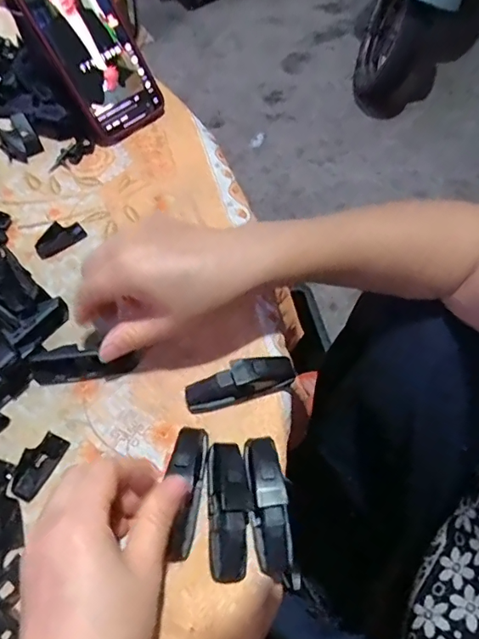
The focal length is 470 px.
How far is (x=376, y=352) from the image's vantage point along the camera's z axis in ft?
1.37

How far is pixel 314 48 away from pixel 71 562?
4.795 feet

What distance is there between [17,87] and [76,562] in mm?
443

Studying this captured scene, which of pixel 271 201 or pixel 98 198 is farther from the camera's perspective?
pixel 271 201

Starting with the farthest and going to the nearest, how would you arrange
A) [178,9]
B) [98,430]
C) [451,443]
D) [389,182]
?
[178,9] → [389,182] → [451,443] → [98,430]

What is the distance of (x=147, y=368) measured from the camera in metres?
0.34

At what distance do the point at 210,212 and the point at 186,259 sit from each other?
0.413 ft

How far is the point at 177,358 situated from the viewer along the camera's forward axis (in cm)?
33.9

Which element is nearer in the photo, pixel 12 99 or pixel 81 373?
pixel 81 373

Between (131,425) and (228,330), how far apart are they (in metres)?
0.09

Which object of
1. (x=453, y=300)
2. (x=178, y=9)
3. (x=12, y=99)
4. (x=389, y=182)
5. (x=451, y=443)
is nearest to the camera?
(x=453, y=300)

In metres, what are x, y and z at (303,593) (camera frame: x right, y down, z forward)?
(0.114, 0.485, 0.839)

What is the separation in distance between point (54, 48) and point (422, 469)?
488mm

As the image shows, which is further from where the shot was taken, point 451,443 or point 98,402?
point 451,443

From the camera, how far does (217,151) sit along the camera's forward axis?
1.420ft

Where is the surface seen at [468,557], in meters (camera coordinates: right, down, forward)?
(0.153, 0.158, 0.316)

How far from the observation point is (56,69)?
1.358 feet

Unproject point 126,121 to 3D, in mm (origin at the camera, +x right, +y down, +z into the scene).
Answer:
(-107, -187, 447)

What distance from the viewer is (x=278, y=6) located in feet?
4.58

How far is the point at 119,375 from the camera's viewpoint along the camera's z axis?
0.34m

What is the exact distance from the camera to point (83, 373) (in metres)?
0.34

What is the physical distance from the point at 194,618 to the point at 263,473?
0.277 feet

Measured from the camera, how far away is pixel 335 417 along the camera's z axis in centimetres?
48.1
